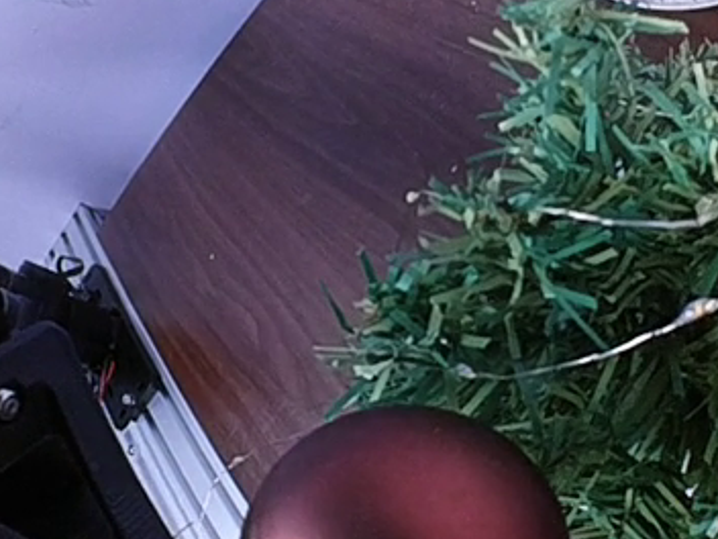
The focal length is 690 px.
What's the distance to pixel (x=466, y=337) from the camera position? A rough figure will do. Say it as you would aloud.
thirteen centimetres
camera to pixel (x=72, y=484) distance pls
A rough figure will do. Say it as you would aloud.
sixteen centimetres
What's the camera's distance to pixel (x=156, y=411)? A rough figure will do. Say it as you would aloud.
sixty centimetres
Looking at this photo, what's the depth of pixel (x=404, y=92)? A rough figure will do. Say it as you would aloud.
fifty-four centimetres
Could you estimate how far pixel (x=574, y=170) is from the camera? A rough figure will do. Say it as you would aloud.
twelve centimetres
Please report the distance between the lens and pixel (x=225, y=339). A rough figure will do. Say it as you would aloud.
fifty-seven centimetres
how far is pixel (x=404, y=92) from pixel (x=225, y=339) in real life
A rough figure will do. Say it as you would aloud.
twenty-five centimetres
